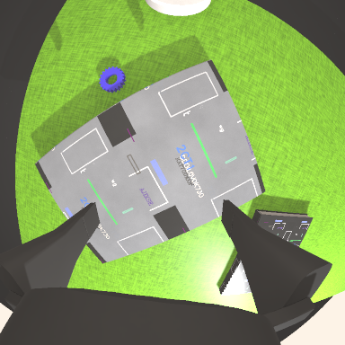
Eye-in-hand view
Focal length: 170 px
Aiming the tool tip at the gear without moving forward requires 2.4 in to the left and 4.7 in up.
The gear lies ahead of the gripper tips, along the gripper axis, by 3.4 in.
